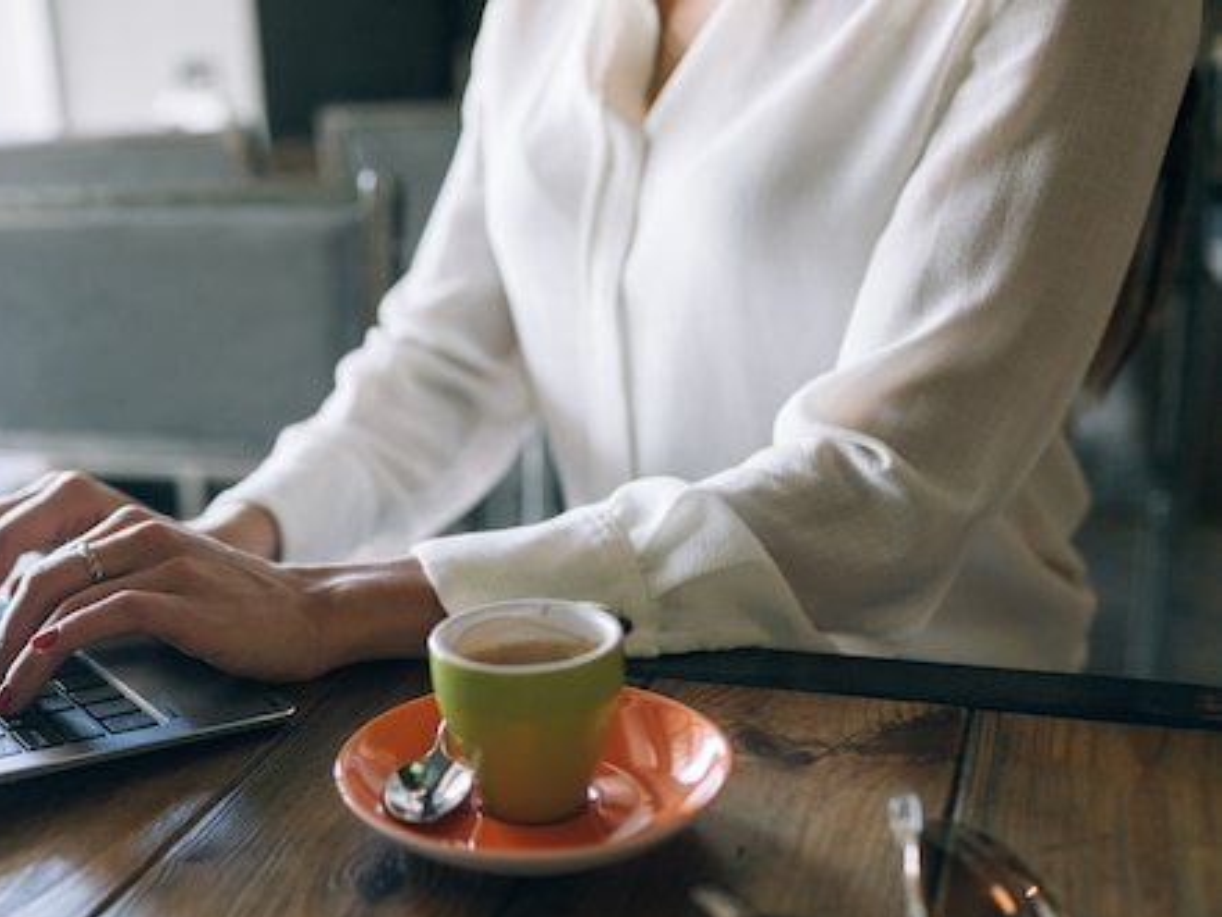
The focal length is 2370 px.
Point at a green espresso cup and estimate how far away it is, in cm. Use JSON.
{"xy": [530, 699], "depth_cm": 76.5}
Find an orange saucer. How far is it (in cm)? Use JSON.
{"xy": [613, 821], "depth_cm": 79.3}
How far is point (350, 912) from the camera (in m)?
0.763
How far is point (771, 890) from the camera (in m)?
0.758
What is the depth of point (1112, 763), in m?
0.825
